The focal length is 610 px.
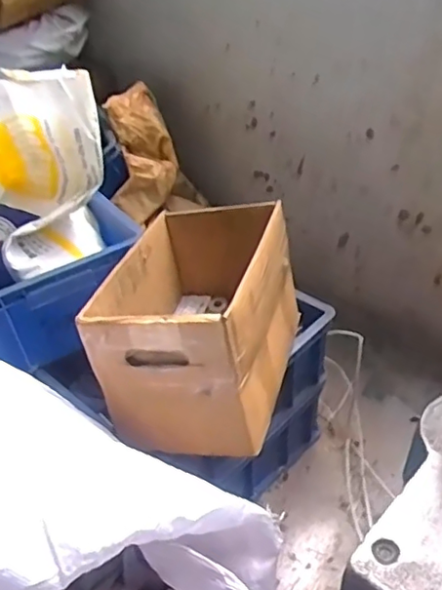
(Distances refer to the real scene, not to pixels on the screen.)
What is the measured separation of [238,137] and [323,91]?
9.29 inches

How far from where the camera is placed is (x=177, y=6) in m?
1.313

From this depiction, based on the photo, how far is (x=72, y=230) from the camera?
967mm

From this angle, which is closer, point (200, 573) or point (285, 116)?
point (200, 573)

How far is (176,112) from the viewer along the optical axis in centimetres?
147.3

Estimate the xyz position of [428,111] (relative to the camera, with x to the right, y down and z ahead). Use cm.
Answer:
(35.2, -31.0, 107.5)

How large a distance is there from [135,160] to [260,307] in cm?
60.6

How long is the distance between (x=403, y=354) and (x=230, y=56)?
0.708 meters

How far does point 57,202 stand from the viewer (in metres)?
0.944

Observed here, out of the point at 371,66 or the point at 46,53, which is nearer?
the point at 371,66

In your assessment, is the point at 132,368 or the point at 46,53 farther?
the point at 46,53

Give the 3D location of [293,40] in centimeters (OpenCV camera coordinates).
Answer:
(13.3, -47.3, 117.6)

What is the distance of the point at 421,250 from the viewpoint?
120.2cm

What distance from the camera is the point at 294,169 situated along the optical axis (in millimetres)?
1318

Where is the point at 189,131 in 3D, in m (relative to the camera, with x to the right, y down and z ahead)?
(-0.075, -0.387, 1.473)

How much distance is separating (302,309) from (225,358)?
1.133 feet

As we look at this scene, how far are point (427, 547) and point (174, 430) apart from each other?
34.3cm

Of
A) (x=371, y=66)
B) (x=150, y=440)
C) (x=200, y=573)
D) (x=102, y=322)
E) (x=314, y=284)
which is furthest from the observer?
(x=314, y=284)

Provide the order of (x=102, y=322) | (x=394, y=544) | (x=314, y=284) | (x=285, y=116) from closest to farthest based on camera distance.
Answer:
(x=394, y=544) < (x=102, y=322) < (x=285, y=116) < (x=314, y=284)

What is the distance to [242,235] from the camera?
0.942 metres

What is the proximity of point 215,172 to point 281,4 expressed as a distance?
0.425 metres

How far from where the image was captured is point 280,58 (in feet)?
3.954

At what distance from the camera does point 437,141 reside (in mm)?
1093
